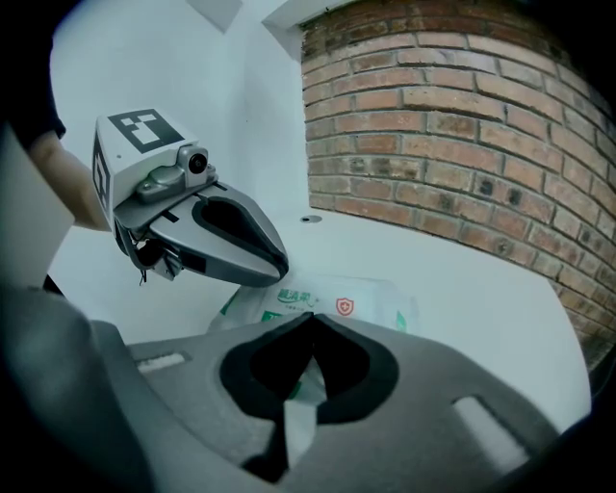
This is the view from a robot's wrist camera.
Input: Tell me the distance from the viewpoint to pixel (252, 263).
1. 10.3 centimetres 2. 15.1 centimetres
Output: 1
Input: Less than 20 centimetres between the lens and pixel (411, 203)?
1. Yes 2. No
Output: 2
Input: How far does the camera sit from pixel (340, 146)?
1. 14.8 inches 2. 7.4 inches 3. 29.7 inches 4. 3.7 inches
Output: 1
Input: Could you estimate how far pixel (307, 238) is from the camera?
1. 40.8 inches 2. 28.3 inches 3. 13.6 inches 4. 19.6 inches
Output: 3
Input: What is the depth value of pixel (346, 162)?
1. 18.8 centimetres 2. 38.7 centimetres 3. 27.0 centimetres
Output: 2
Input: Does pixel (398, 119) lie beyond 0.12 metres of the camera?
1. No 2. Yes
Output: 2
